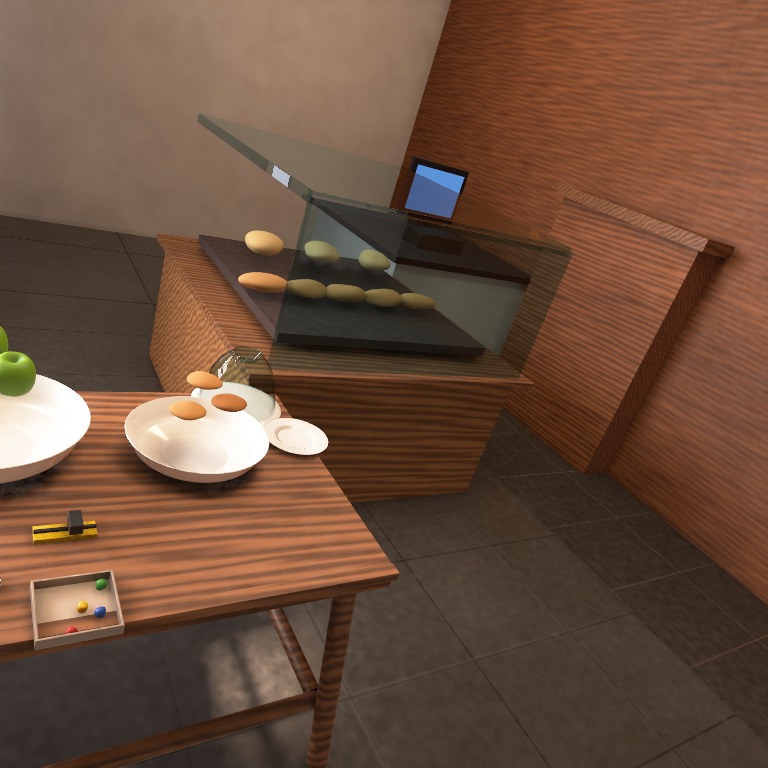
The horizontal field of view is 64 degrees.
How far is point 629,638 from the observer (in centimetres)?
301.6

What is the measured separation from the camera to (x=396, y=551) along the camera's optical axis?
10.091 ft

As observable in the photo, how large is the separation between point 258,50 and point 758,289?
194.08 inches

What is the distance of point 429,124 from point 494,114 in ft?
3.302

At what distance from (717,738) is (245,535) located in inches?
89.75

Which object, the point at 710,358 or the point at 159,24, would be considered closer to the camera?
the point at 710,358

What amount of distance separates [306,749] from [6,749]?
0.884 metres

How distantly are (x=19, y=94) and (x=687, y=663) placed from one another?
6.387m

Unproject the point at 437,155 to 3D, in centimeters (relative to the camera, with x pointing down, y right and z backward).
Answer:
(-235.6, 55.2, -636.0)

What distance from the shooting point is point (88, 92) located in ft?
18.032

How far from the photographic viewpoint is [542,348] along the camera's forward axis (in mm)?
4793

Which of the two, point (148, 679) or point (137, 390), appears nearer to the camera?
point (148, 679)

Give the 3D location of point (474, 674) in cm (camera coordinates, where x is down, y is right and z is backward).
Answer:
(119.1, 37.1, -252.9)

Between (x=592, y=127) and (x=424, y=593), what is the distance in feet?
12.428

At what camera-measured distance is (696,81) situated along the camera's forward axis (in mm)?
4082

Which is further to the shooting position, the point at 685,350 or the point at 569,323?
the point at 569,323

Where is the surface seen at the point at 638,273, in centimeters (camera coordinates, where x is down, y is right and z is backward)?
(-73.7, 169.8, -411.5)

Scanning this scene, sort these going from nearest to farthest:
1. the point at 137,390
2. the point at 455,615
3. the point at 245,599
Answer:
the point at 245,599 < the point at 455,615 < the point at 137,390

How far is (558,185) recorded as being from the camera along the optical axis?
5029 mm

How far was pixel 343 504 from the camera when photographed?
1983mm

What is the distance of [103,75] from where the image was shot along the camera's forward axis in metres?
5.487

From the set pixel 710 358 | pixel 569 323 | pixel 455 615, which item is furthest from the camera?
pixel 569 323

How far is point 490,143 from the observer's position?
5.707 m
